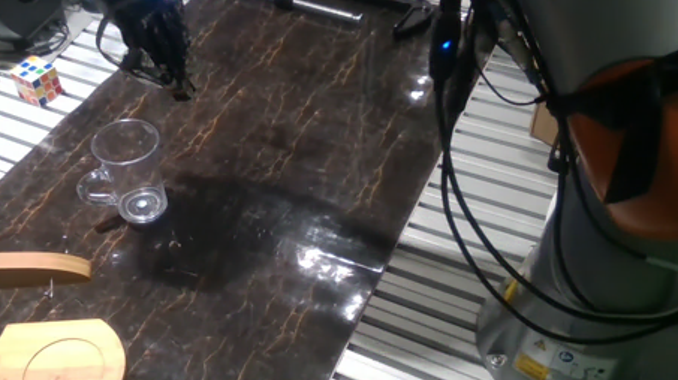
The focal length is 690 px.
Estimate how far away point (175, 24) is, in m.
0.811
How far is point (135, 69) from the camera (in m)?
0.743
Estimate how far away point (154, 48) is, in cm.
76.7
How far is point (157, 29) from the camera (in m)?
0.757
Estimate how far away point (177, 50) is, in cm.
80.3
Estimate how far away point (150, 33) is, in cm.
75.5
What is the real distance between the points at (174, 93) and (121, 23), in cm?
11.5
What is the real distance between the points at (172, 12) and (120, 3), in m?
0.102
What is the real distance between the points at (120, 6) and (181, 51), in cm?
11.1
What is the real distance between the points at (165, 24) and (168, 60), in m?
0.039
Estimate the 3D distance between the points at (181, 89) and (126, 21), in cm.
11.6
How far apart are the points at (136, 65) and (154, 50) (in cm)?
4.0
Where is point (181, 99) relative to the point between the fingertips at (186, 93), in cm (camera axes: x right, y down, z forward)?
-0.4, 1.0, -1.5
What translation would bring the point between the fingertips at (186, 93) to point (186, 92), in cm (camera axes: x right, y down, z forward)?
0.2, 0.2, -1.8
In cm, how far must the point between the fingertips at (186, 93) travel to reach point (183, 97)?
1.9
